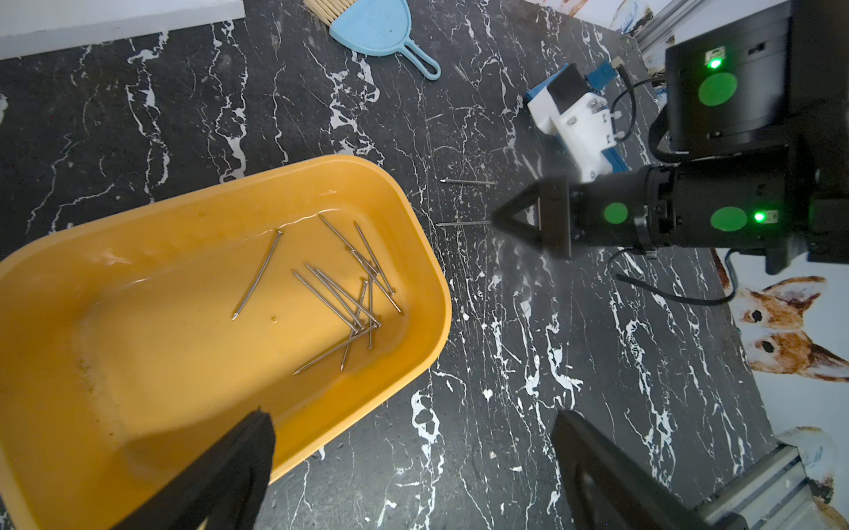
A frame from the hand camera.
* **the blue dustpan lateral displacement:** Left: 1.9 in.
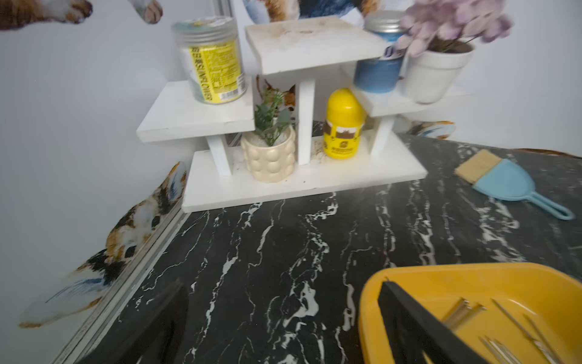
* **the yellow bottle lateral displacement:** Right: 4.2 in.
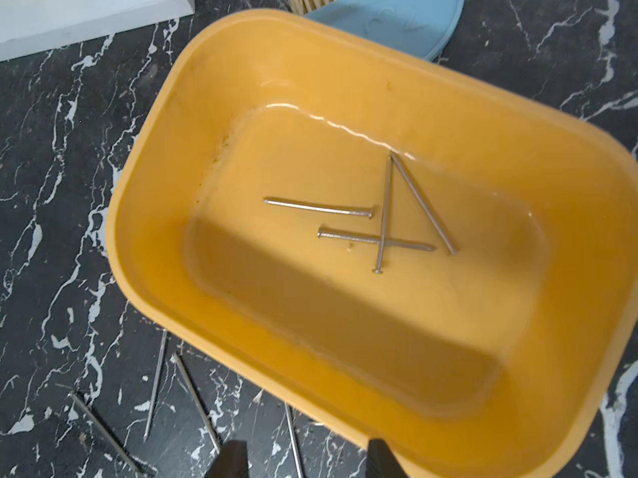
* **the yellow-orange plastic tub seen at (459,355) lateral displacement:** Right: 3.6 in.
